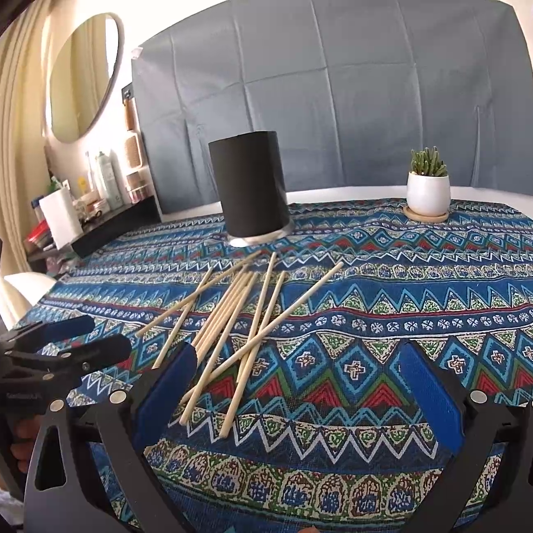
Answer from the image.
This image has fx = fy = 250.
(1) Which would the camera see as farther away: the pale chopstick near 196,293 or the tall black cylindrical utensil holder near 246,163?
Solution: The tall black cylindrical utensil holder
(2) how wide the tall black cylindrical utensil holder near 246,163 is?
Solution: Approx. 3.9 in
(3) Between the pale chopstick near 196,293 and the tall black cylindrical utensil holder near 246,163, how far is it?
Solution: Approx. 7.3 in
